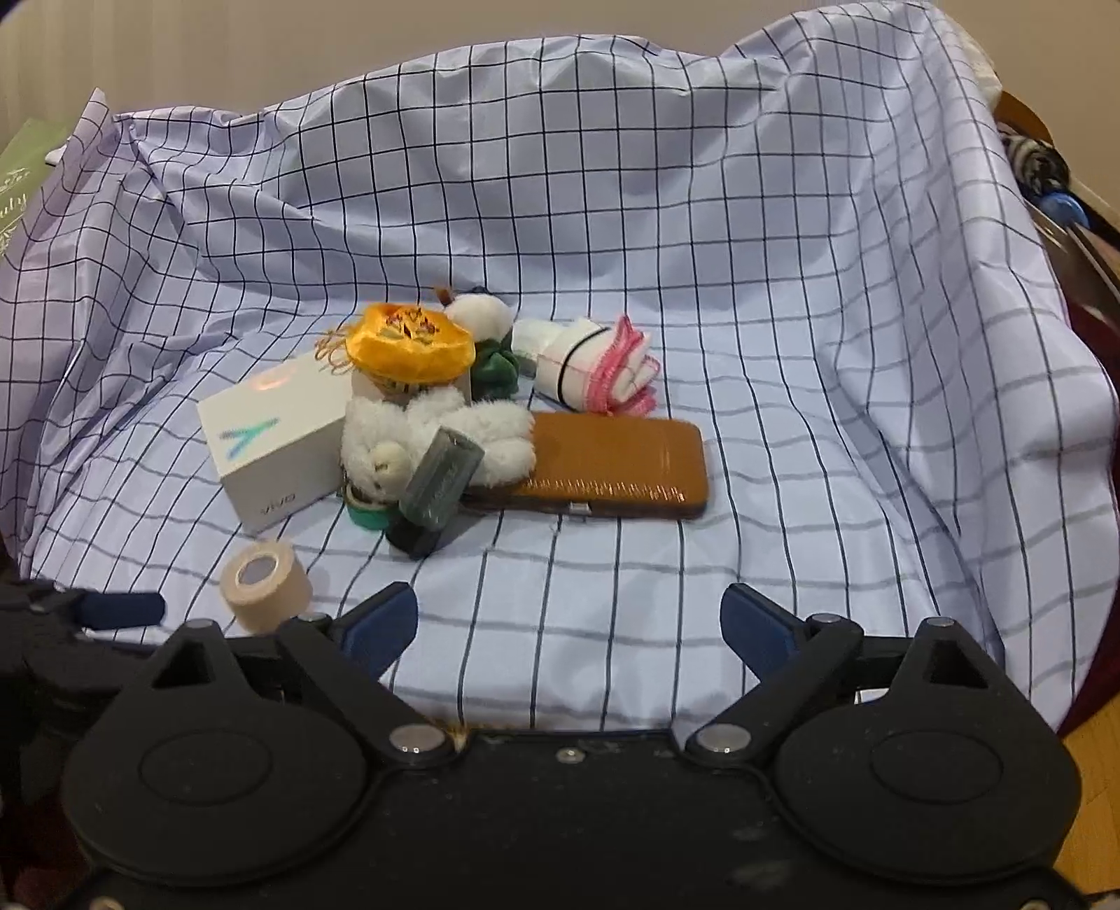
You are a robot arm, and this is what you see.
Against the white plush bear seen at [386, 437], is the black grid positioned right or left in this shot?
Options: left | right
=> right
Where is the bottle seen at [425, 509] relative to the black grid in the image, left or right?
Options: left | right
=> left
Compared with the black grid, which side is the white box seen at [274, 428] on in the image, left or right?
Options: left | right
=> left
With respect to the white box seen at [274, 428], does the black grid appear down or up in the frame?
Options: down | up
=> up
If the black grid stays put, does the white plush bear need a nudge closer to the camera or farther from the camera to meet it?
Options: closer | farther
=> farther
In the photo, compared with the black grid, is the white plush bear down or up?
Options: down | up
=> down
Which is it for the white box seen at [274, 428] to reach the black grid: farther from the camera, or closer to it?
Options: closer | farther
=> farther
